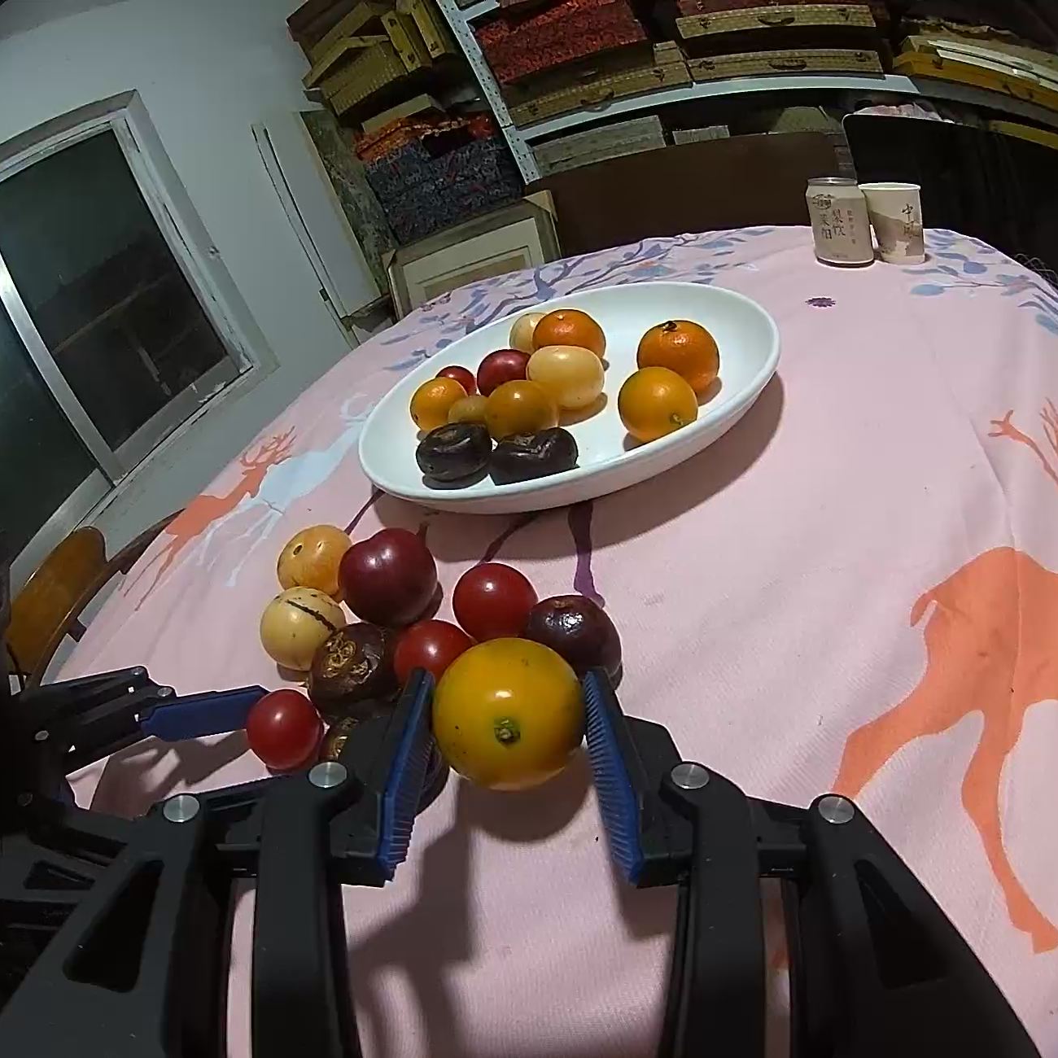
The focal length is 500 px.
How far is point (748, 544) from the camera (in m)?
0.173
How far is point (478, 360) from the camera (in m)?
0.369
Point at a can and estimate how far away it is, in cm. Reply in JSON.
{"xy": [839, 211], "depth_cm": 31.3}
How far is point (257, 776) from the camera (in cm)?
17.3
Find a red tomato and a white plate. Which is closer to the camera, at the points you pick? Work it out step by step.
Red tomato: at (496, 596), depth ≈ 16.9 cm
White plate: at (744, 332), depth ≈ 25.1 cm
Comparison: 16.9 < 25.1
Answer: red tomato
